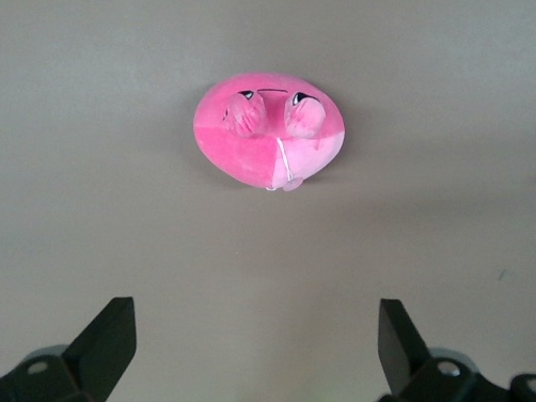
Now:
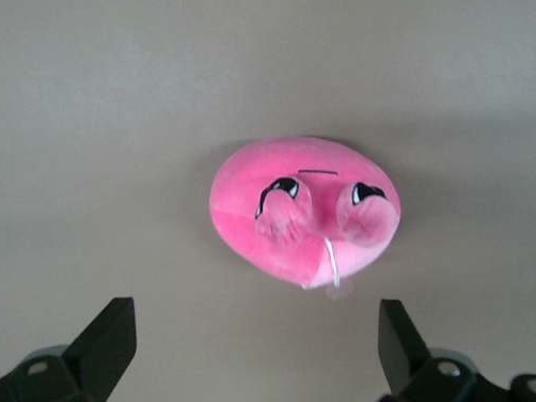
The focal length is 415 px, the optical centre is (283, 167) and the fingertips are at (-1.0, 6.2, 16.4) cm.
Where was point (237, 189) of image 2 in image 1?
[213, 107]
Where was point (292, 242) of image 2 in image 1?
[248, 133]
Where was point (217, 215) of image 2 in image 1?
[198, 131]
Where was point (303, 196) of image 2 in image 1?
[256, 99]
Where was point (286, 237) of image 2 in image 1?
[242, 125]
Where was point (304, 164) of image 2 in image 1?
[262, 85]
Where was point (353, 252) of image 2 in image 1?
[299, 150]
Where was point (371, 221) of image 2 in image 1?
[304, 115]
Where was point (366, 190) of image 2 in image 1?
[304, 96]
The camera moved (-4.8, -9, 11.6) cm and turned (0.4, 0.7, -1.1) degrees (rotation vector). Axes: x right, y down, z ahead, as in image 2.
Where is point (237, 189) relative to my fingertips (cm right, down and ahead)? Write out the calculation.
In image 1: (213, 107)
Lens distortion: small
With the camera's turn undone = (213, 107) rotated by (-0.4, -0.7, 1.1) degrees = (209, 108)
Disparity in y = 108 - 189 = -81 px
Pixels from centre = 108 - 167 = -59 px
Depth = (focal length × move down - pixels from centre × move ahead) / disparity = (415 × (-9) - (-59) × 11.6) / (-81) = (-3735 - (-684.4)) / (-81) = -3050.6 / (-81) = 37.7 cm
Right of the camera = (x - centre x) × depth / focal length = (237 - 283) × 37.7 / 415 = -4.2 cm
Down from the camera = (y - centre y) × depth / focal length = (189 - 167) × 37.7 / 415 = 2.0 cm
Offset = (right, down, depth) - fingertips = (-4.2, 2.0, 37.7) - (-1.0, 6.2, 16.4) = (-3.2, -4.2, 21.3) cm
Between the fingers? no
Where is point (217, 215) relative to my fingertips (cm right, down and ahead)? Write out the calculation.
In image 1: (198, 131)
Lens distortion: small
With the camera's turn undone = (198, 131) rotated by (-0.4, -0.7, 1.1) degrees = (193, 132)
Disparity in y = 132 - 215 = -83 px
Pixels from centre = 132 - 167 = -35 px
Depth = (focal length × move down - pixels from centre × move ahead) / disparity = (415 × (-9) - (-35) × 11.6) / (-83) = (-3735 - (-406)) / (-83) = -3329 / (-83) = 40.1 cm
Right of the camera = (x - centre x) × depth / focal length = (217 - 283) × 40.1 / 415 = -6.4 cm
Down from the camera = (y - centre y) × depth / focal length = (215 - 167) × 40.1 / 415 = 4.6 cm
Offset = (right, down, depth) - fingertips = (-6.4, 4.6, 40.1) - (-1.0, 6.2, 16.4) = (-5.4, -1.6, 23.7) cm
Between the fingers? no
